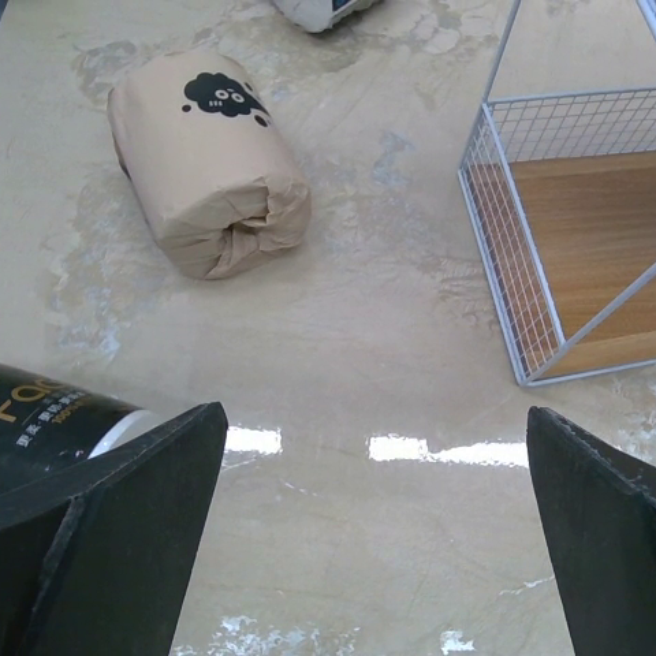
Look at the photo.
Q: In an image editor, if I drag the gripper horizontally until it overlaps the beige roll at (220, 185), which direction, left or right, do I drag?
A: left
Q: A person stands in front of the camera, facing it. Which of their hands, right or left, is nearer to the beige roll?
A: right
